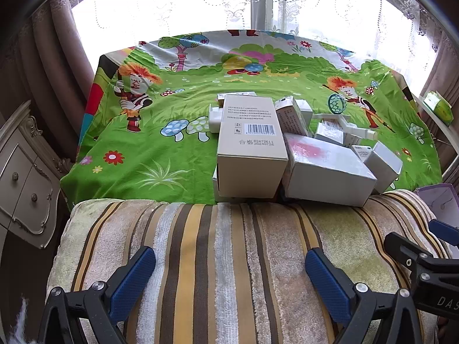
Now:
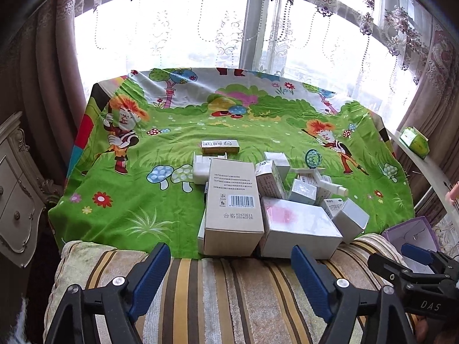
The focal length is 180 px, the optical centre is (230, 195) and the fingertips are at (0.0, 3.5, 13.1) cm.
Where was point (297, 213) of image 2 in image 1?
[324, 150]
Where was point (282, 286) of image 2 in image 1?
[308, 234]
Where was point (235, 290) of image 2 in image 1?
[254, 234]
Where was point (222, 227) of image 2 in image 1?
[238, 153]
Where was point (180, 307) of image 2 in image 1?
[187, 257]
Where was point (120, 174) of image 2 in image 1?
[132, 132]
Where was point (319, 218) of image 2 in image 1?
[350, 158]
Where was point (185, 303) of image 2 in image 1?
[193, 251]
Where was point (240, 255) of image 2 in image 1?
[261, 196]
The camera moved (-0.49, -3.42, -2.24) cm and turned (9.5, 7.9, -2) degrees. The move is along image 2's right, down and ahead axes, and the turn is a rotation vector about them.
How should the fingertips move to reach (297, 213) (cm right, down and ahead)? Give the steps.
Match in image 1: (324, 150)
Lens distortion: too large to triangulate
Estimated depth ≈ 19.3 cm
Right of the camera ≈ 7.6 cm
Down from the camera ≈ 2.0 cm
Offset = (right, down, depth) - fingertips = (7.6, 2.0, 19.3) - (0.0, 3.5, 13.1) = (7.6, -1.5, 6.2) cm
Between the fingers? no
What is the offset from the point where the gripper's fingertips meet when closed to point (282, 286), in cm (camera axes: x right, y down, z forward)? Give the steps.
Match in image 1: (308, 234)
Lens distortion: too large to triangulate
Estimated depth ≈ 13.9 cm
Right of the camera ≈ 4.6 cm
Down from the camera ≈ 7.9 cm
Offset = (right, down, depth) - fingertips = (4.6, 7.9, 13.9) - (0.0, 3.5, 13.1) = (4.6, 4.4, 0.8) cm
Between the fingers? no
